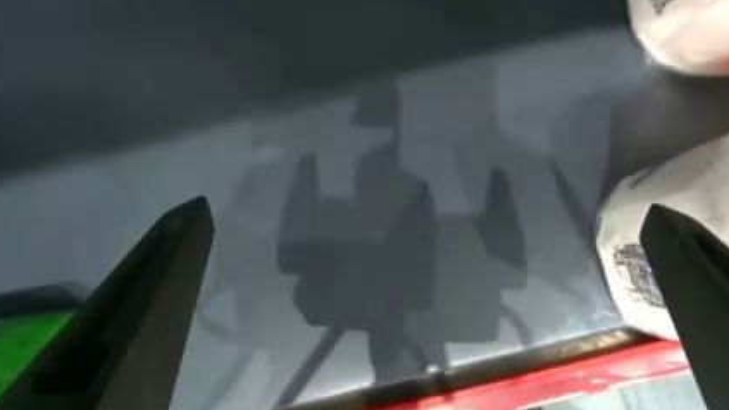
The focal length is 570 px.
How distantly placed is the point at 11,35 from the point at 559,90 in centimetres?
26.0

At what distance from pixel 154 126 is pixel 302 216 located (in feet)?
0.270

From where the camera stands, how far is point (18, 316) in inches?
10.07

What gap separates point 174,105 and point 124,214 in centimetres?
5.5

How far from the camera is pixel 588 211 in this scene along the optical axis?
24.4cm

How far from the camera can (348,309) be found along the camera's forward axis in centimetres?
24.4

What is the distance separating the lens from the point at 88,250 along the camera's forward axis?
10.22 inches

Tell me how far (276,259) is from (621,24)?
0.189 meters

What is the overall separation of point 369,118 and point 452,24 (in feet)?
0.193

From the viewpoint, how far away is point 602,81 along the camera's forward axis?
25.7cm

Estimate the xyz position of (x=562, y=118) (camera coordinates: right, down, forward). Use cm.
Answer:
(8.9, -3.9, 25.5)

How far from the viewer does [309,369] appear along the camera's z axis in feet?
0.783

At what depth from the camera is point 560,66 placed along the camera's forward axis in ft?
0.856

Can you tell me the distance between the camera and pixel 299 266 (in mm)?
250

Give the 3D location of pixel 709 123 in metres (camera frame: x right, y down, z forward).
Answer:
(0.152, -0.036, 0.247)

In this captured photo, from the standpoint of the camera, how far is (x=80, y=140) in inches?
10.75

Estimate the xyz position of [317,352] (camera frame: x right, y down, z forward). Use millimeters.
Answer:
(-19, 63, 240)

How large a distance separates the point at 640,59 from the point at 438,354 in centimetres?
16.0
